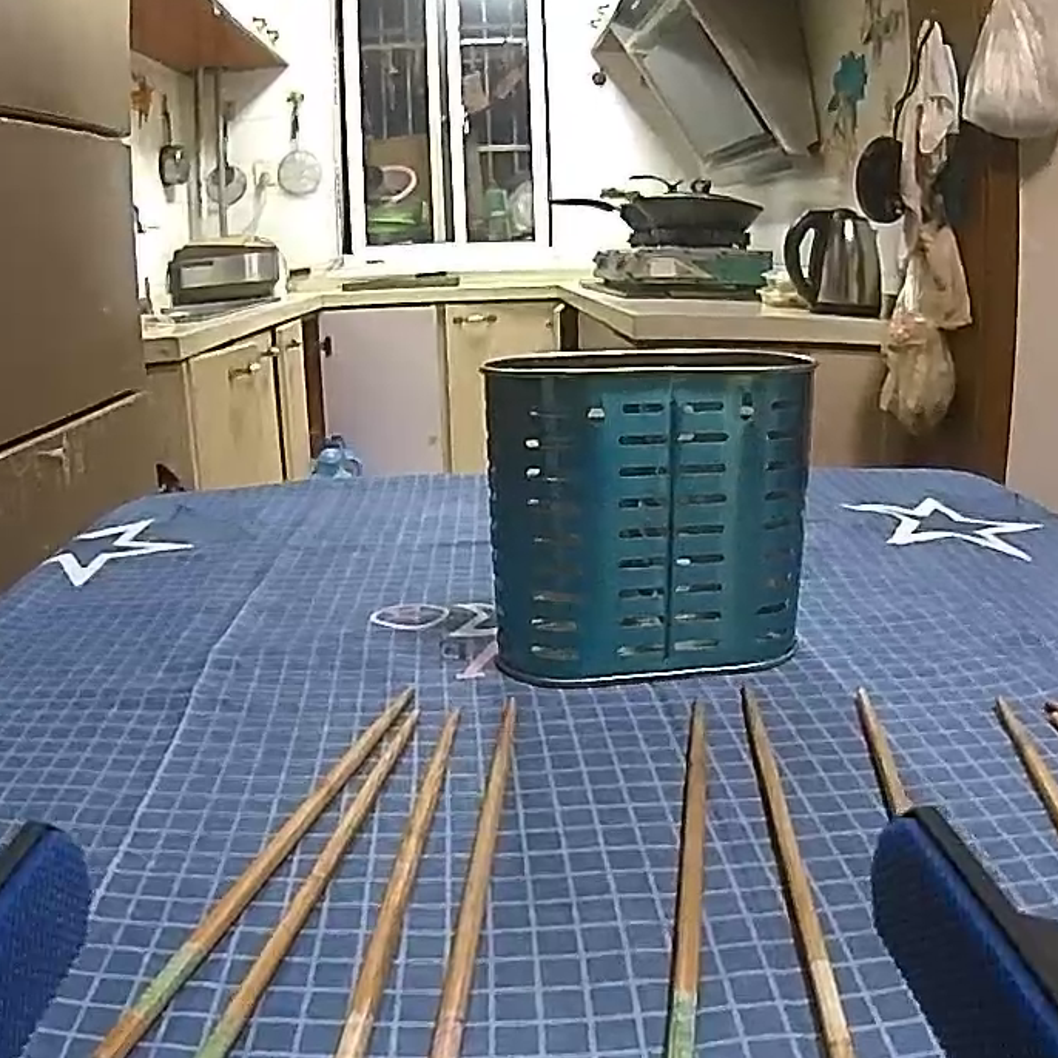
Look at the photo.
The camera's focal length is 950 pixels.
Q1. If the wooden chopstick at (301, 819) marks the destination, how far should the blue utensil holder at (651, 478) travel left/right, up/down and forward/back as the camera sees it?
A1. left 13.4 centimeters; down 12.5 centimeters; back 7.8 centimeters

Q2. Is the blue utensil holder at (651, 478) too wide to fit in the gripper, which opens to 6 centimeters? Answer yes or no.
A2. yes

